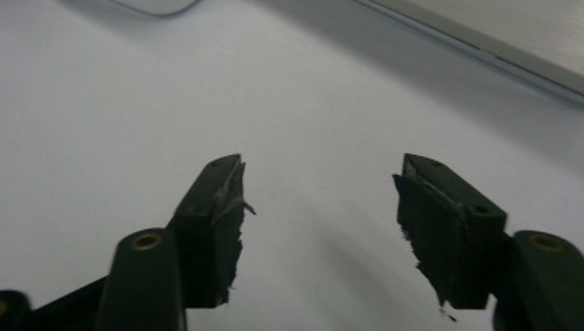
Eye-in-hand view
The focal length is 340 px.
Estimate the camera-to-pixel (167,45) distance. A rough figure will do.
About 0.22 m
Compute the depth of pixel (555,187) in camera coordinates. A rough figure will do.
About 0.15 m
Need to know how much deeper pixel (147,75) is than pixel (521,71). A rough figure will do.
About 0.03 m
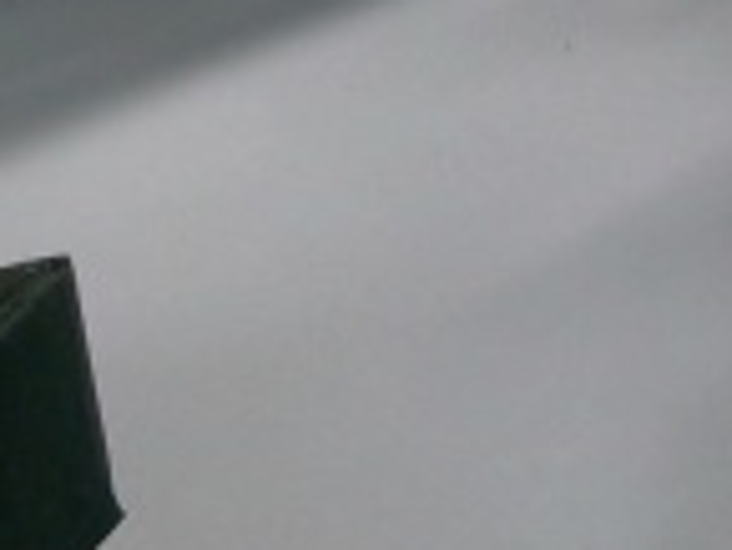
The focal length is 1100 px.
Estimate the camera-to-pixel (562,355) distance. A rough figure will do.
About 0.17 m
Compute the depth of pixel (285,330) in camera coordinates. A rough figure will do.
About 0.17 m
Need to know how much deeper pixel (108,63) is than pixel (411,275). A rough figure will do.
About 0.04 m
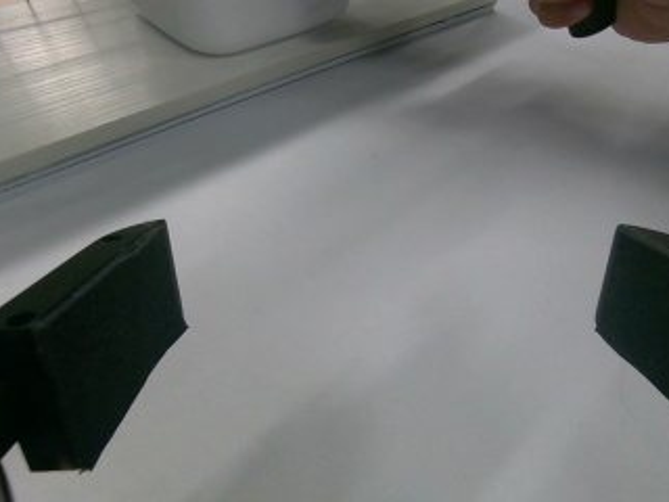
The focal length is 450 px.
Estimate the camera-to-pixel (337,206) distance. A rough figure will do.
About 0.20 m
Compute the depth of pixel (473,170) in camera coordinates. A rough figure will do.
About 0.22 m
